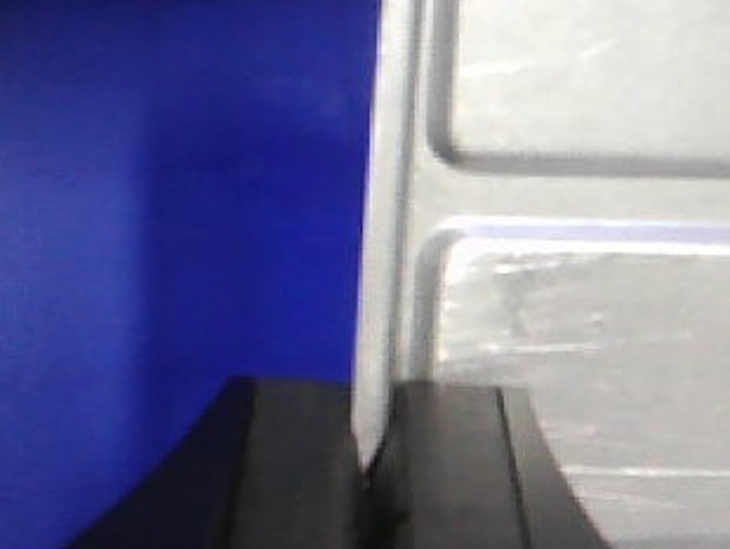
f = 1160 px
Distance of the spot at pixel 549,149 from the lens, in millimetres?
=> 130 mm.
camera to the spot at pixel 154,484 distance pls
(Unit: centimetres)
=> Its depth is about 9.2 cm.
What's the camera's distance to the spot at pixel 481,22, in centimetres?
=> Around 12.6 cm.
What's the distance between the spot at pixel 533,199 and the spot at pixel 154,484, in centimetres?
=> They're about 5.8 cm apart.
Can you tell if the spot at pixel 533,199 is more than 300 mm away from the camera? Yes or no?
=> No
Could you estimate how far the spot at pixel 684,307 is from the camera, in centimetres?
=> That's 13.7 cm.
